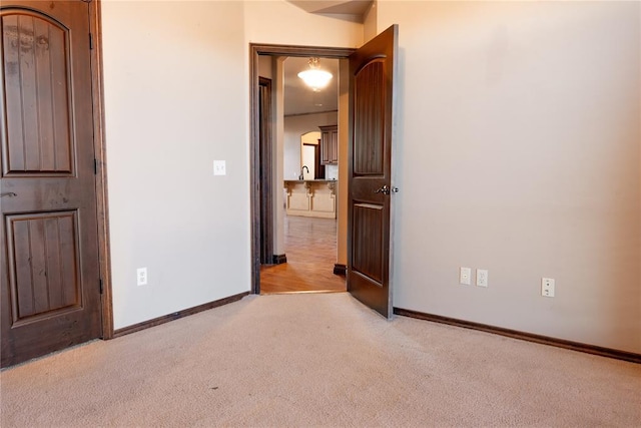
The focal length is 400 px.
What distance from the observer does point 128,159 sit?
2.57 metres

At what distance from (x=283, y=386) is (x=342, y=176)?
2531mm

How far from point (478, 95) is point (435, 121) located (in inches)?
12.6

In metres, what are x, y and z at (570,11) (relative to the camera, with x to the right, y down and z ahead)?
(1.45, -1.17, 2.33)

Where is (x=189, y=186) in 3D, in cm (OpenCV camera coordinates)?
(-96, -20, 296)

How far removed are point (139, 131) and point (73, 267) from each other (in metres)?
0.92

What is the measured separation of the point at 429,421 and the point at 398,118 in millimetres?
2047

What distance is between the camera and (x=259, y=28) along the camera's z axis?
3359mm

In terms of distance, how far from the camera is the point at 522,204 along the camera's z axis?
8.29 ft

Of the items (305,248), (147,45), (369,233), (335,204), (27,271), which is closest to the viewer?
(27,271)

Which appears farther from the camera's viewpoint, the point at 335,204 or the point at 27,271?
the point at 335,204

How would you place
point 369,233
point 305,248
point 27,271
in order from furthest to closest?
point 305,248
point 369,233
point 27,271

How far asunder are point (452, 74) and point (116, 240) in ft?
8.05

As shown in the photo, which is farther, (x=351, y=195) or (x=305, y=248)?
(x=305, y=248)

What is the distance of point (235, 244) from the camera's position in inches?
132

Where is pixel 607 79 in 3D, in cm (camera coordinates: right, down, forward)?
(161, -75, 226)

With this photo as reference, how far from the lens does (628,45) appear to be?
7.22 feet

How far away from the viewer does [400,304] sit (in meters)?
3.04

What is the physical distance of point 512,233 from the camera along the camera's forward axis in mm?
2572

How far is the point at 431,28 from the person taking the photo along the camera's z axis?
281cm

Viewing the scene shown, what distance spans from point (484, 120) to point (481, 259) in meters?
0.91

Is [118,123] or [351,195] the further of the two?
[351,195]

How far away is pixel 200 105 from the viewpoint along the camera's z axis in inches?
118
